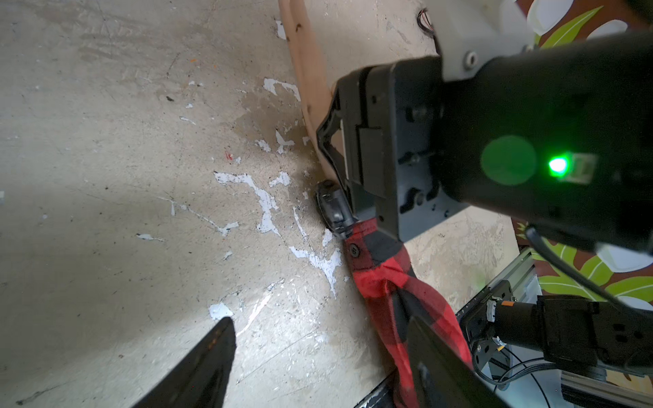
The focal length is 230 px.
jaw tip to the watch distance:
131mm
